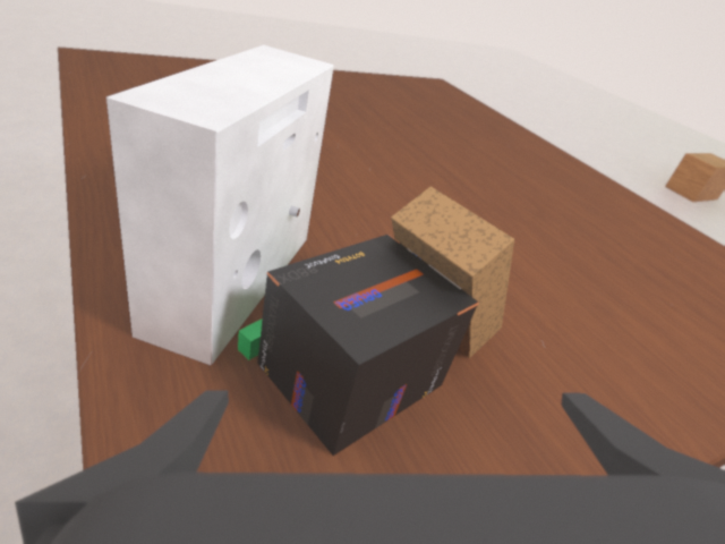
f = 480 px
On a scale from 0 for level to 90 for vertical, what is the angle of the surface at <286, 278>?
0 degrees
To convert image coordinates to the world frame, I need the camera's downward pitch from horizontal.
35 degrees
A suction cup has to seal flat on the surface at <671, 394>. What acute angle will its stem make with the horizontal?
90 degrees
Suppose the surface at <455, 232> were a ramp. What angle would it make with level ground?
27 degrees
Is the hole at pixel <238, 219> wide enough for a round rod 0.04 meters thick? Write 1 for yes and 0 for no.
0
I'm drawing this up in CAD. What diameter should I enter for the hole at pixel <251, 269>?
0.03 meters
